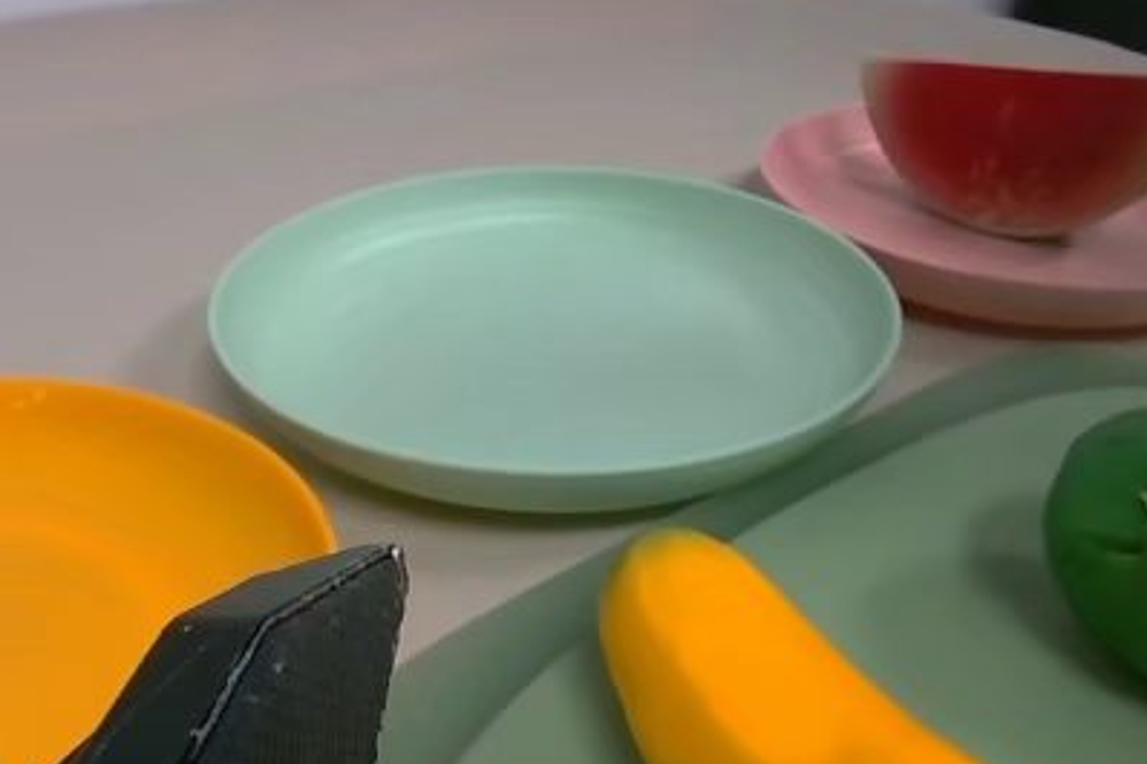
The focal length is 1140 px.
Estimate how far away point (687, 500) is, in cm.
27.7
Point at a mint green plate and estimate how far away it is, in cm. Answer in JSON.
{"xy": [540, 335], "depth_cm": 35.0}
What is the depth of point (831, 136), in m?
0.470
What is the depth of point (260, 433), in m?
0.286
